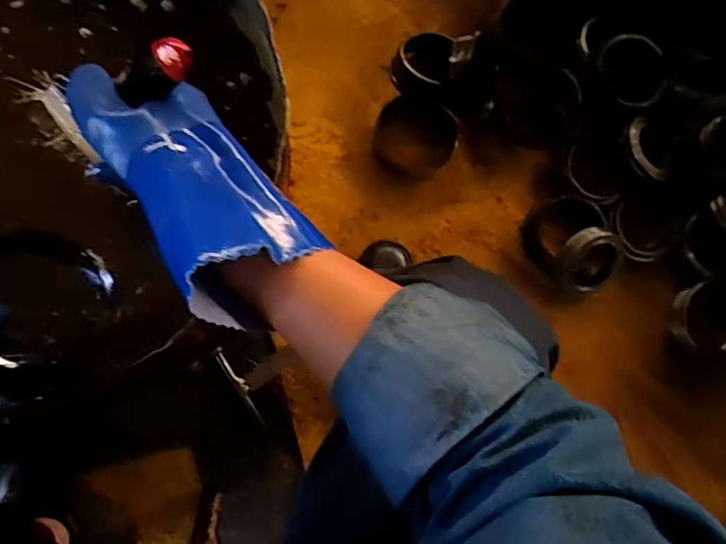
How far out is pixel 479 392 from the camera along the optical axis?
24.3 cm

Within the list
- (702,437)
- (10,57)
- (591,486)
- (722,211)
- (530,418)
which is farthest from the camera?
(722,211)

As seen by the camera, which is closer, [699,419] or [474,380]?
[474,380]

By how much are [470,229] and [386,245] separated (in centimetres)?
13.9

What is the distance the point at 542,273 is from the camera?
0.72 metres

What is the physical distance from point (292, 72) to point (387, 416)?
0.66 metres

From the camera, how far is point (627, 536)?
19.3 centimetres

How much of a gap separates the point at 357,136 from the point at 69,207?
0.43 meters

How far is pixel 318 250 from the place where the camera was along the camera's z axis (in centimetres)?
28.4

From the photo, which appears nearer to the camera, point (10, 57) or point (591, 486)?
point (591, 486)

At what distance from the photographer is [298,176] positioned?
0.78 metres

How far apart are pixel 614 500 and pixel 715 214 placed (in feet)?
2.34

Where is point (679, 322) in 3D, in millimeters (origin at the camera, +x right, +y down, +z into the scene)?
(453, 72, 726)

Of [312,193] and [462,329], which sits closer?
[462,329]

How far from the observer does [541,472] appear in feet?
0.70

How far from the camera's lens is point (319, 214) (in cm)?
77.6

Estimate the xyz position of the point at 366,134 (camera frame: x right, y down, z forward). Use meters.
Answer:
(0.005, -0.213, 0.789)

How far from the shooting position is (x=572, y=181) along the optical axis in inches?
30.30

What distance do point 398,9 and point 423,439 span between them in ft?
2.61

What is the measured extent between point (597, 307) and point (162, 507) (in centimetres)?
68.2

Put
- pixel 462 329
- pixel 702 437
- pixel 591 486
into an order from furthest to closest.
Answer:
pixel 702 437 → pixel 462 329 → pixel 591 486

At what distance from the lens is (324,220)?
0.78 meters

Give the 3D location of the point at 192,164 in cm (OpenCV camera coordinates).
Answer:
(-9.5, -6.0, 28.2)
